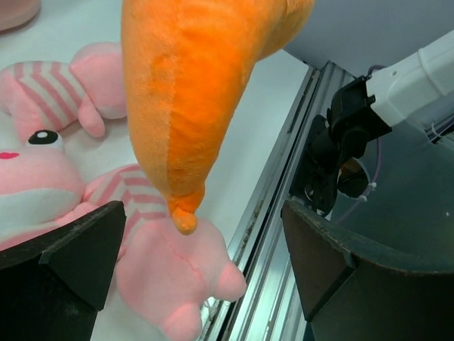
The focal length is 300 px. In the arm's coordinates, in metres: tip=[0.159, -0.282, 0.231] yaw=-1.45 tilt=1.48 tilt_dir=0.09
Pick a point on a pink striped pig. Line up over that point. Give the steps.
Pink striped pig: at (47, 95)
Spot straight below the gripper: (196, 215)
Offset right in the image ≈ -0.144 m
Offset up in the image ≈ 0.189 m
Image right, in the arm's axes = (cos(yaw), sin(yaw)) = (cos(-1.45), sin(-1.45)) = (0.121, -0.993)
Image up, in the arm's axes = (-sin(yaw), cos(yaw)) = (0.993, 0.121)
Move = offset right · image right + offset up · image up = -0.144 · (0.121, -0.993) + 0.189 · (0.993, 0.121) = (0.170, 0.166) m
Goal = tip + move = (0.159, -0.282) + (0.170, 0.166) = (0.329, -0.116) m
Distance to move = √(0.170² + 0.166²) = 0.238 m
Lined up before the move (within 0.02 m)? 0.238 ≥ 0.02, so no
